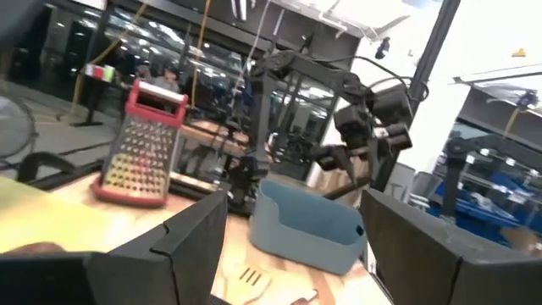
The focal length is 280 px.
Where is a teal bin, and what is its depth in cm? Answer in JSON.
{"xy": [306, 224], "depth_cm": 74.9}
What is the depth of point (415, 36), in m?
4.355
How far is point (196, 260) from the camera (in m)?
0.073
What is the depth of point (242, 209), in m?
0.743
